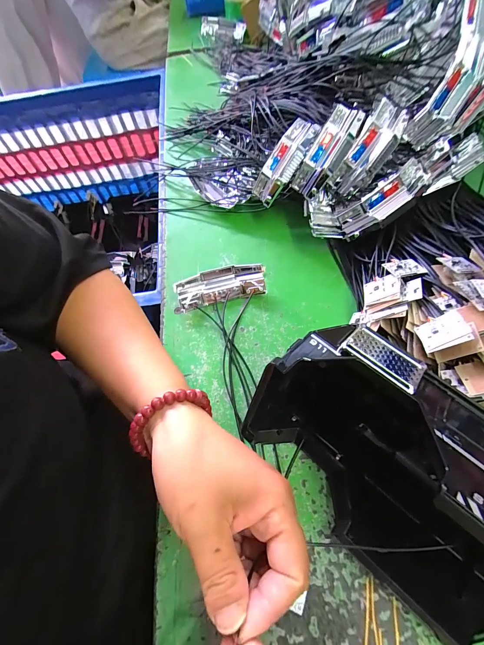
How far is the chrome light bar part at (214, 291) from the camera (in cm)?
33.9
